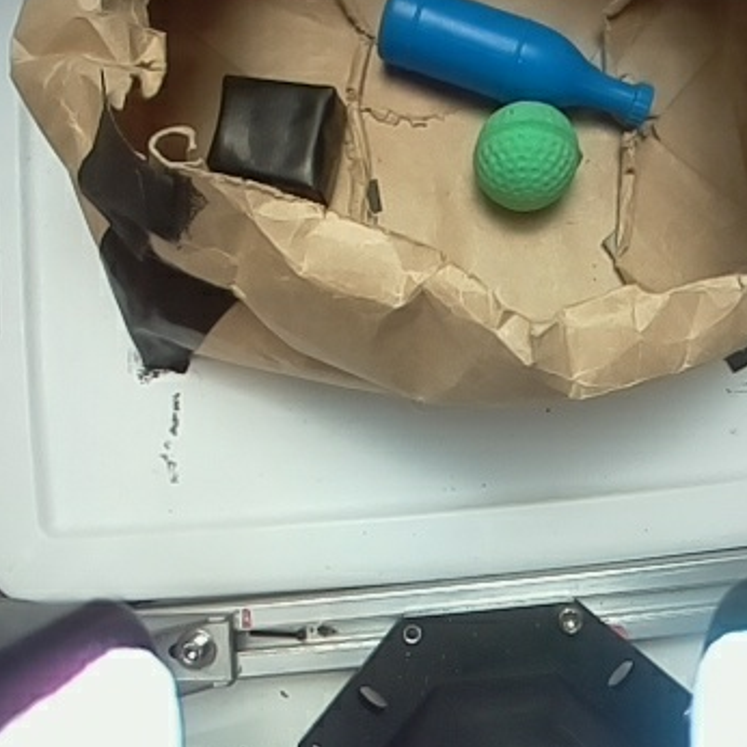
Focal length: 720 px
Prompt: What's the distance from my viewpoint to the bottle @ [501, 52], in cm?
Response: The bottle @ [501, 52] sits about 27.2 cm away.

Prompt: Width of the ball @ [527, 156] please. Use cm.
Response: That'd be about 4.0 cm.

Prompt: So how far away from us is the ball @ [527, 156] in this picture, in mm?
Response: About 261 mm.

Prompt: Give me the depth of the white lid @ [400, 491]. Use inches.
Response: Its depth is about 11.2 in.

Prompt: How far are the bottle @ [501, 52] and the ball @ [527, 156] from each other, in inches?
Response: That's roughly 1.8 in.

